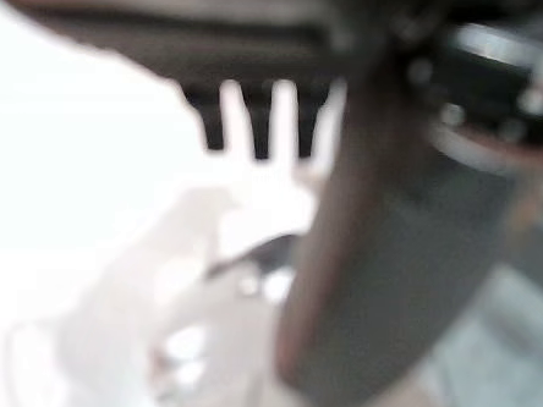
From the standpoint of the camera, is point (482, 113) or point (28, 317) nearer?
point (482, 113)

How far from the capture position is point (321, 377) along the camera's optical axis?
0.10 metres

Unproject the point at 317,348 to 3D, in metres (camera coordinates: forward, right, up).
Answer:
(0.091, 0.011, -0.035)

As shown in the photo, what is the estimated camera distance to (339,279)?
74 millimetres

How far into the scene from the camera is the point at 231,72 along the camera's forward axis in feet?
0.21

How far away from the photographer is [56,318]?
0.48 m

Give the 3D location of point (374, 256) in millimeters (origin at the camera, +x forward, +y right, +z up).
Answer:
(65, 18, -9)

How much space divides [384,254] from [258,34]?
0.134ft

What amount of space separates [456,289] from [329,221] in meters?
0.03

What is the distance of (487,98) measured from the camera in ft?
0.16

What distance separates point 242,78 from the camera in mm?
65

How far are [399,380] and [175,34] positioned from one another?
0.09 m

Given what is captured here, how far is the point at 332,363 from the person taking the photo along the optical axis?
0.09 m

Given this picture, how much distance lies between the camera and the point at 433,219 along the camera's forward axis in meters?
0.06

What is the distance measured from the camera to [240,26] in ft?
0.16

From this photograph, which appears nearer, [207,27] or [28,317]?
[207,27]

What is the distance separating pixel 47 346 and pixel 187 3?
21.50 inches

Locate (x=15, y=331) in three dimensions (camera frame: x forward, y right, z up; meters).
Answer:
(0.480, -0.317, -0.159)

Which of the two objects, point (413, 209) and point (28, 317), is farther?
point (28, 317)

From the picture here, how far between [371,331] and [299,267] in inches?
0.88
